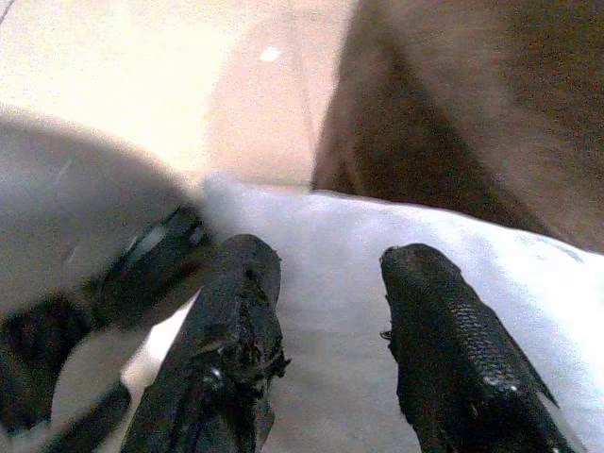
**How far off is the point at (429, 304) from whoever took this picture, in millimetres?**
About 72 mm.

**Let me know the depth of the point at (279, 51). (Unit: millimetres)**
About 819 mm.

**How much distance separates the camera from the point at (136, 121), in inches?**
About 24.9 in.

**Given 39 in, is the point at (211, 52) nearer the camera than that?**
Yes.

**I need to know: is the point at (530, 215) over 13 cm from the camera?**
Yes.

